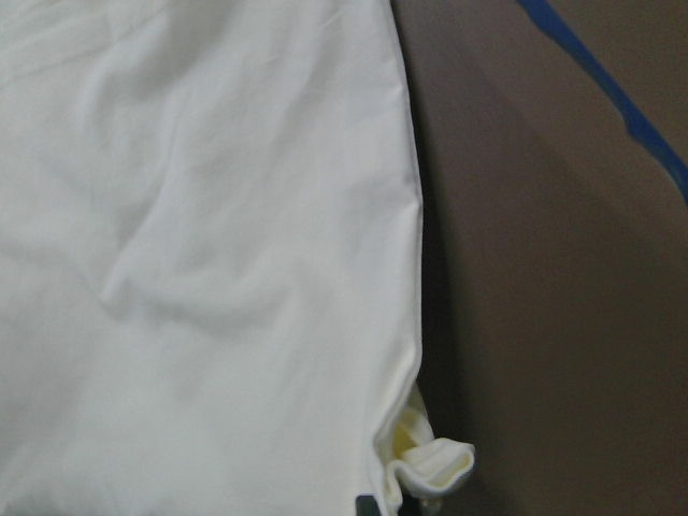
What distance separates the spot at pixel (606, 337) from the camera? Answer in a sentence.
Measured from the camera, the spot at pixel (606, 337) is 0.225 m away.
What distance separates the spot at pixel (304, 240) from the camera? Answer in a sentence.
Measured from the camera, the spot at pixel (304, 240) is 0.254 m away.
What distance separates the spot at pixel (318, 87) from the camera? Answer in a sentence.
Measured from the camera, the spot at pixel (318, 87) is 0.255 m away.
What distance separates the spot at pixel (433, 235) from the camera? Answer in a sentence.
Measured from the camera, the spot at pixel (433, 235) is 0.242 m away.
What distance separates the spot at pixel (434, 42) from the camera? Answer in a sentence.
Measured from the camera, the spot at pixel (434, 42) is 0.239 m away.
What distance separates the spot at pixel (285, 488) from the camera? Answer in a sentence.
Measured from the camera, the spot at pixel (285, 488) is 0.240 m away.
